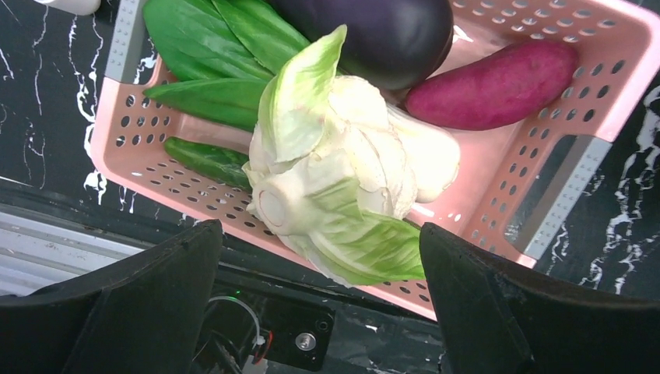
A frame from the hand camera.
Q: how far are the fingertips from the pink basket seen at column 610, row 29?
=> Approx. 0.203 m.
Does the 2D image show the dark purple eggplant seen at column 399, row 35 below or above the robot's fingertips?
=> Above.
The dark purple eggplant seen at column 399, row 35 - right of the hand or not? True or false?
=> True.
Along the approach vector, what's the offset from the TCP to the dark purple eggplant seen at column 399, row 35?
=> Approx. 0.115 m.
